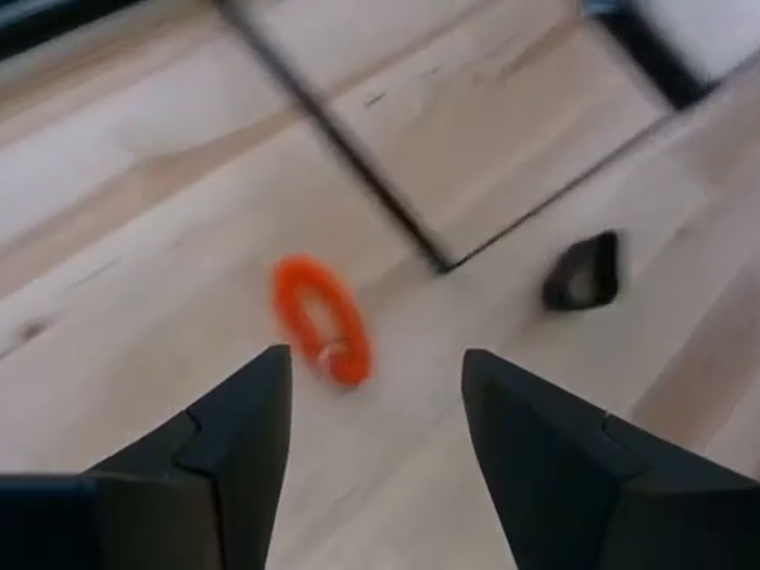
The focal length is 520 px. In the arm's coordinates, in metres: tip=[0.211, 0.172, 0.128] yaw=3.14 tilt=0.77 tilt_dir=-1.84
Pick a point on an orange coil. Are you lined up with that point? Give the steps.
Orange coil: at (304, 279)
Spot straight below the gripper: (286, 437)
Error right in the picture ≈ 0.005 m
Error up in the picture ≈ 0.069 m
Picture right, in the arm's axes = (cos(yaw), sin(yaw)) = (cos(3.14), sin(3.14)) = (-1.000, 0.002)
Picture up, in the arm's axes = (-sin(yaw), cos(yaw)) = (-0.002, -1.000)
Move = error right * picture right + error up * picture up = 0.005 * (-1.000, 0.002) + 0.069 * (-0.002, -1.000) = (-0.005, -0.069) m
Goal = tip + move = (0.211, 0.172) + (-0.005, -0.069) = (0.206, 0.103) m
Length of the move = sqrt((-0.005)^2 + (-0.069)^2) = 0.069 m
Lined up (within 0.02 m)? 0.069 >= 0.02, so no
